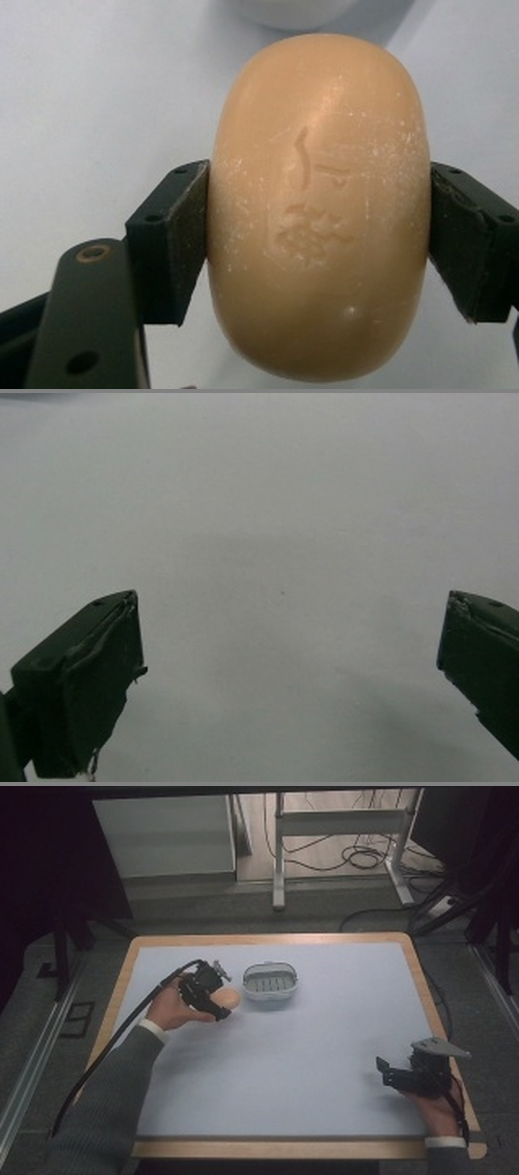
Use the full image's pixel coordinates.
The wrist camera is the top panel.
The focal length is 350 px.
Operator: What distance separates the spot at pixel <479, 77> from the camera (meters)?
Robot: About 0.15 meters.
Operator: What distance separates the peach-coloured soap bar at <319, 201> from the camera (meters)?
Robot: About 0.08 meters.
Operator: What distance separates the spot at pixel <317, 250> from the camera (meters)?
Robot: About 0.08 meters.
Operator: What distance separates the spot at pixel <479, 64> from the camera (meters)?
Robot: About 0.15 meters.
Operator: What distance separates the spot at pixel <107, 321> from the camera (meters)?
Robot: About 0.06 meters.
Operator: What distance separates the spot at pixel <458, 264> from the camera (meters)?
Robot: About 0.08 meters.
